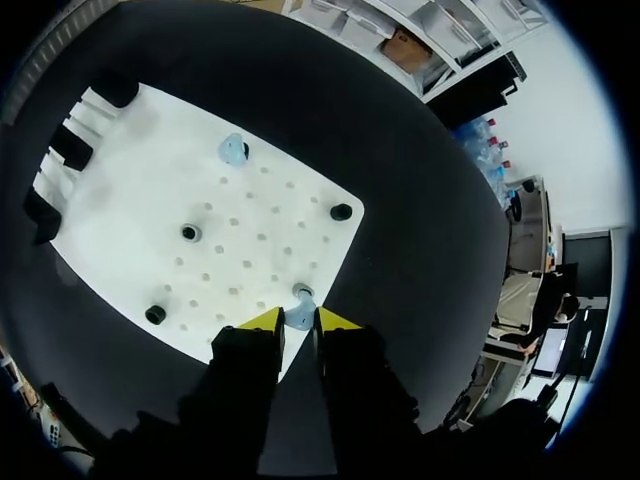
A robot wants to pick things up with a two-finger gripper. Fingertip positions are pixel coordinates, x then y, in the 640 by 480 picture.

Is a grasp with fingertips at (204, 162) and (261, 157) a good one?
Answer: Yes

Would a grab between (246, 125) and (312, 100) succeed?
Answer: No

